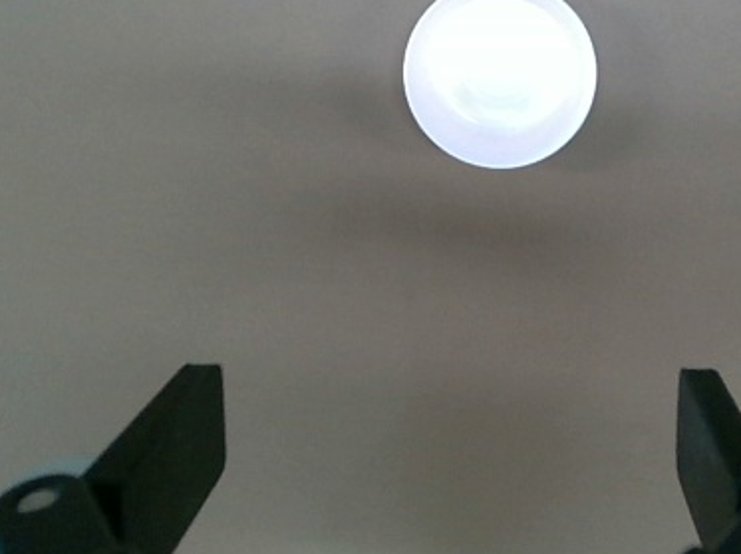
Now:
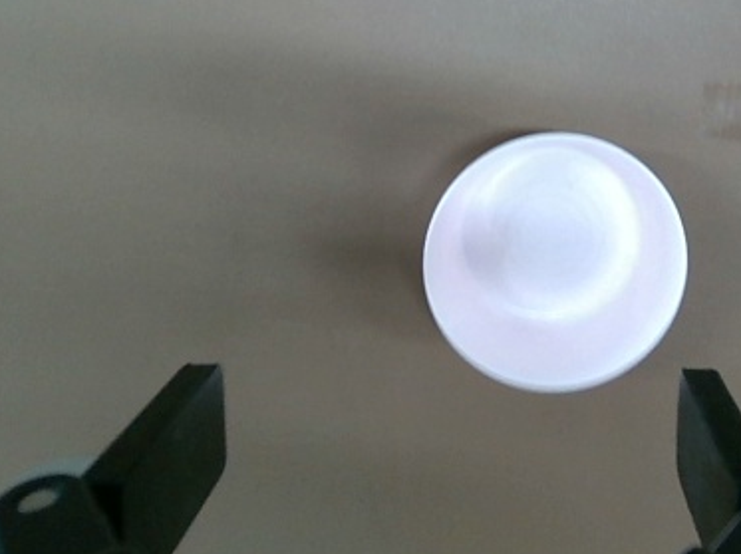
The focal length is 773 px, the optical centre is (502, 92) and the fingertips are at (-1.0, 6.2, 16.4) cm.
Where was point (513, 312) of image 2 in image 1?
[477, 124]
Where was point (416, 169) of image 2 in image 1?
[395, 37]
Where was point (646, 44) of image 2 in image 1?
out of view
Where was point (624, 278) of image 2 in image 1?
[556, 94]
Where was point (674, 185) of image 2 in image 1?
[590, 19]
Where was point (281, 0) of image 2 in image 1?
out of view
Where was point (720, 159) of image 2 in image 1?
[628, 1]
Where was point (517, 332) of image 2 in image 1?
[480, 138]
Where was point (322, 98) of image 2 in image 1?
out of view
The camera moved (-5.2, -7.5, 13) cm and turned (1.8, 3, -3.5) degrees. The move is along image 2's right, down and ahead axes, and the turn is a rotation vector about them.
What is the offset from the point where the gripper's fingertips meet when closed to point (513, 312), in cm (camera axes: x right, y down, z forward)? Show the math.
Match in image 1: (477, 124)
Lens distortion: small
Without the rotation = (477, 124) rotated by (-1.8, -3, 3.5) degrees = (434, 146)
Parallax in y = 146 - 312 = -166 px
Pixels from centre = 146 - 92 = 54 px
Depth = (focal length · move down - pixels from centre · move ahead) / parallax = (773 · (-7.5) - 54 · 13) / (-166) = (-5797.5 - 702) / (-166) = -6499.5 / (-166) = 39.2 cm
Right of the camera = (x - centre x) · depth / focal length = (513 - 502) · 39.2 / 773 = 0.6 cm
Down from the camera = (y - centre y) · depth / focal length = (312 - 92) · 39.2 / 773 = 11.2 cm
From the fingertips = (right, down, depth) - fingertips = (0.6, 11.2, 39.2) - (-1.0, 6.2, 16.4) = (1.6, 5.0, 22.8) cm
Would the fingertips close on that exact spot? no
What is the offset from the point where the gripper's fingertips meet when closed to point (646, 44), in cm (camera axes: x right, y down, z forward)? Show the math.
Match in image 1: out of view, so can't triangulate
Estimated depth ≈ 38.6 cm
Right of the camera = (x - centre x) · depth / focal length = (646 - 502) · 38.6 / 773 = 7.2 cm
Down from the camera = (y - centre y) · depth / focal length = (44 - 92) · 38.6 / 773 = -2.4 cm
From the fingertips = (right, down, depth) - fingertips = (7.2, -2.4, 38.6) - (-1.0, 6.2, 16.4) = (8.2, -8.6, 22.2) cm
Would the fingertips close on that exact spot? no
